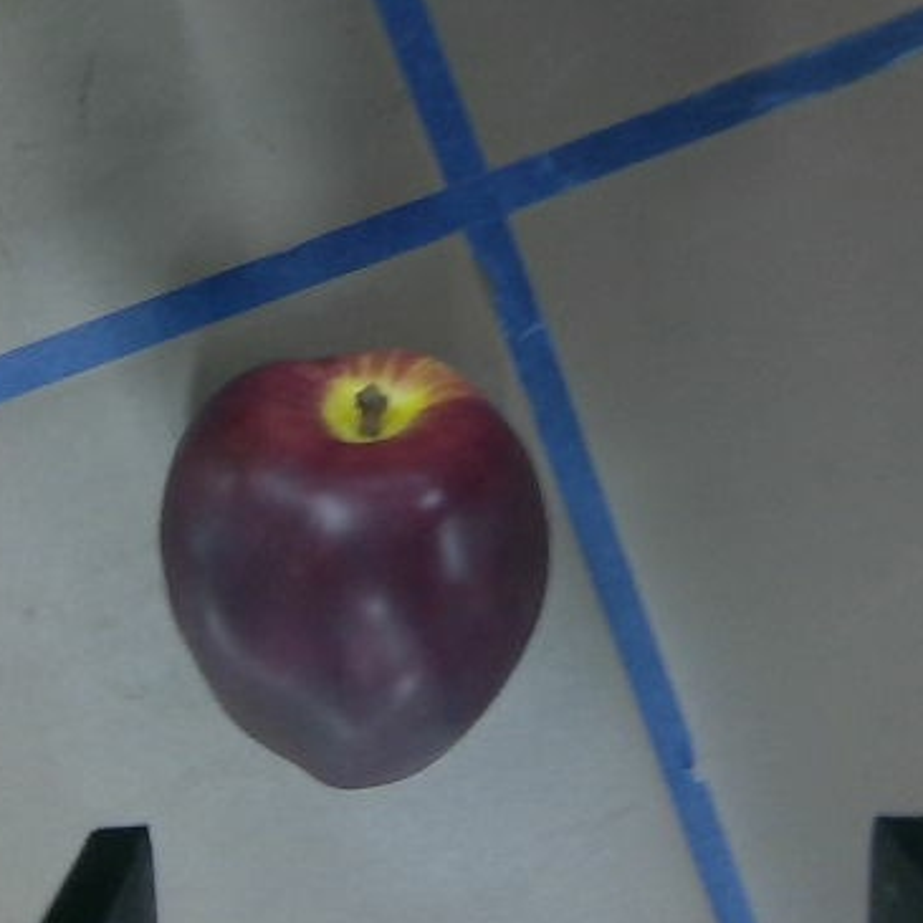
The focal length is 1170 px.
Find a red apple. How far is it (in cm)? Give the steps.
Pixel: (352, 522)
Opposite edges: (335, 358), (380, 781)
Apparent span = √((380 - 335)² + (781 - 358)²) = 425 px
True span ≈ 8.5 cm
Depth = focal length · true span / apparent span = 1170 · 8.5 / 425 = 23.4 cm
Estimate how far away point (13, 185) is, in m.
0.251
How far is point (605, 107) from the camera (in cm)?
25.6
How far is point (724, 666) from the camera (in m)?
0.294
